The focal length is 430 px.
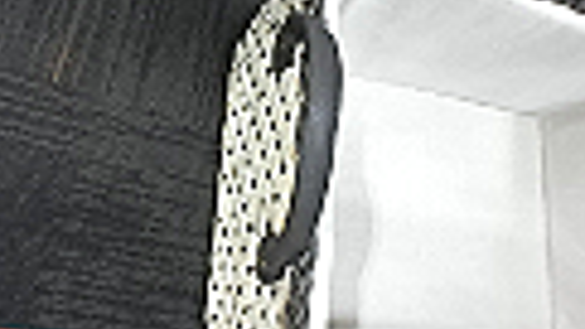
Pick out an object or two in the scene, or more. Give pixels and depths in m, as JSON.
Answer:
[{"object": "basket", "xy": [248, 195], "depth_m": 0.300}]

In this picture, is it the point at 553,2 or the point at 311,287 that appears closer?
the point at 311,287

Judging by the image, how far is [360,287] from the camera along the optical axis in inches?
15.80

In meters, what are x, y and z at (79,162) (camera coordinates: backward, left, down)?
(-0.339, 0.172, -0.002)

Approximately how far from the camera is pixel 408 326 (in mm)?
413

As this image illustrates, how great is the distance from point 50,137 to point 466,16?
0.335 m

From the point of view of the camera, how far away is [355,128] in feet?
1.426

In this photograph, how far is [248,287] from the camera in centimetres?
27.5

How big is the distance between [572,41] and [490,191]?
174 mm

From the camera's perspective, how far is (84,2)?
0.369 meters

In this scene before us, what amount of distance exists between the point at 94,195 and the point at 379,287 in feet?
0.879

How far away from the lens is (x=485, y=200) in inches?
18.89

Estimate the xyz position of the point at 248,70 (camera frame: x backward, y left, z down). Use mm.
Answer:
(-348, 35, -75)

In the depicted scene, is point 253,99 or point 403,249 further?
point 403,249

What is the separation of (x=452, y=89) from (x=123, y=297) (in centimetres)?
37.5

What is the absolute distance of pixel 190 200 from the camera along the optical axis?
0.368 metres

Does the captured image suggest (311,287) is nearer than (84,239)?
Yes

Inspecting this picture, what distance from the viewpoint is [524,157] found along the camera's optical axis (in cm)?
50.5
